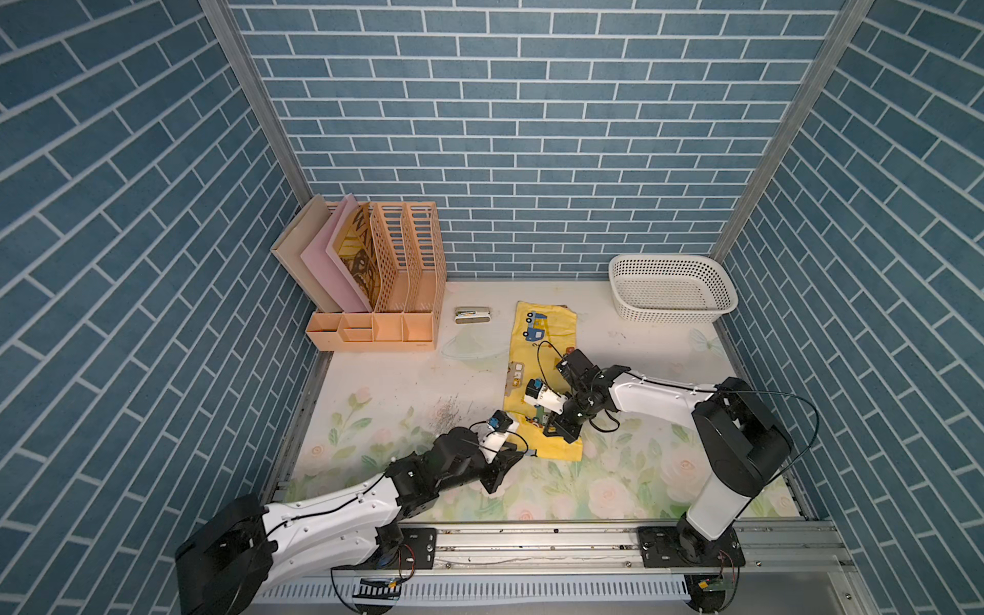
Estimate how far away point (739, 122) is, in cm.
89.0
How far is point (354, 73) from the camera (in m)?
0.805
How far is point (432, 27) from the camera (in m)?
0.744
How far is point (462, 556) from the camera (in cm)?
74.6
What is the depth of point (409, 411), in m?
0.940
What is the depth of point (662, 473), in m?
0.850
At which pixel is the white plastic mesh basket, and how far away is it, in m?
(646, 287), 1.212 m
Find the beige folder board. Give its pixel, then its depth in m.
(291, 245), 0.902 m
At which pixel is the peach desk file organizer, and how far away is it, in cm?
(406, 314), 102.9 cm
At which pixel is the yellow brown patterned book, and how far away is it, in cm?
(358, 246), 102.0 cm
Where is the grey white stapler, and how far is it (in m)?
(462, 315), 1.112 m
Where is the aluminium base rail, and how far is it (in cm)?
(780, 547), 77.2 cm
